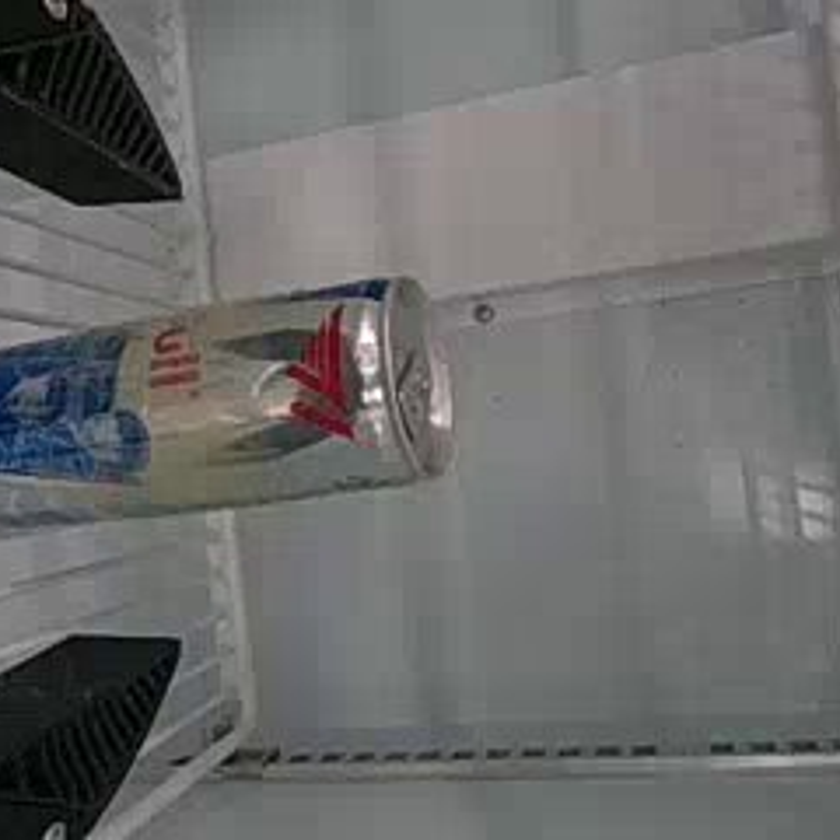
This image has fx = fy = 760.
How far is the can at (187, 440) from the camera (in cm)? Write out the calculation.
True span ≈ 4.8 cm
Edges: (171, 317), (197, 508)
Span in pixels = √((197 − 171)² + (508 − 317)²) = 193 px
Depth = focal length × true span ÷ span in pixels = 760 × 4.8 ÷ 193 = 18.9 cm
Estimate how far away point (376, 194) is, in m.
0.337
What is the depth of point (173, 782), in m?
0.281
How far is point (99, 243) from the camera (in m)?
0.334
